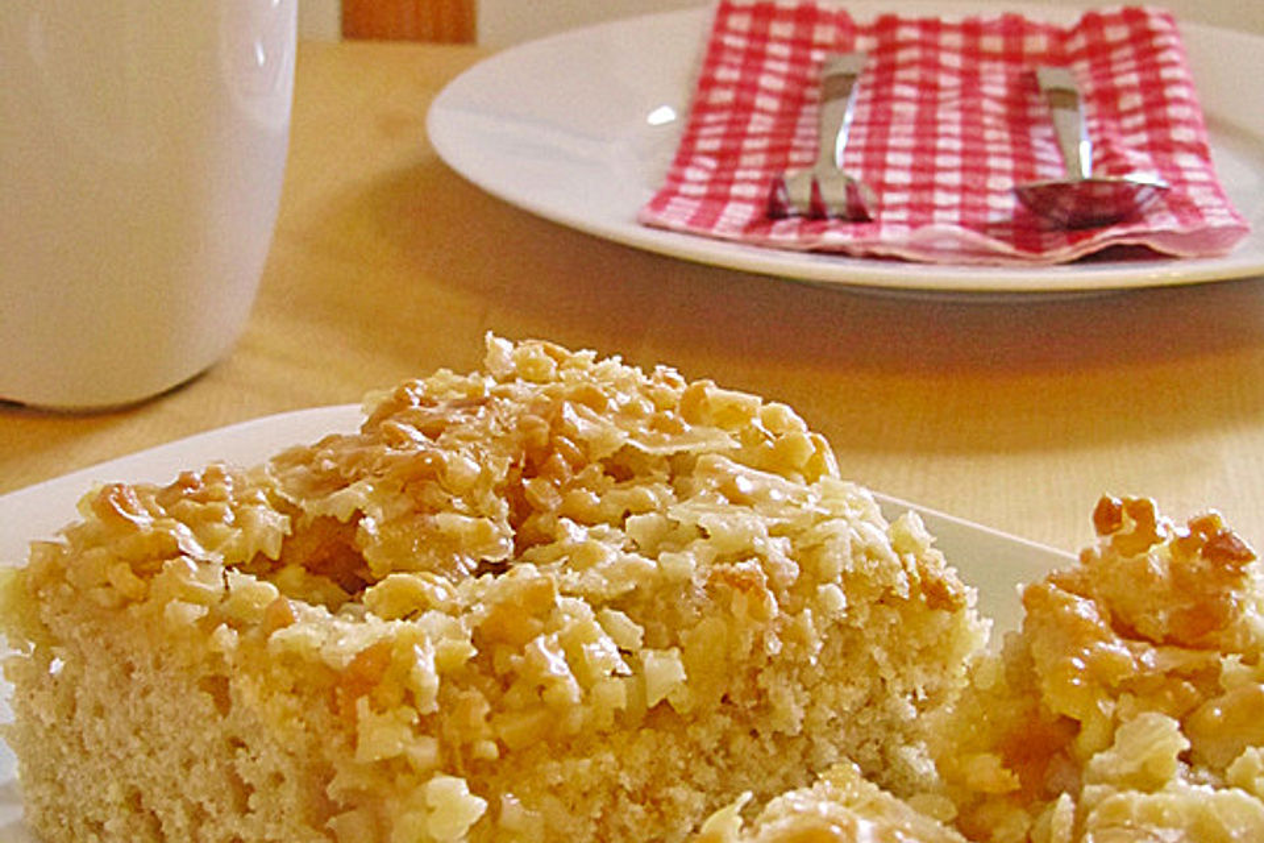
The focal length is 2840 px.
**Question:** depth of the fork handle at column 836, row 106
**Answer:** Close to 0.686 metres.

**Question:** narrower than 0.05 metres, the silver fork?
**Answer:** yes

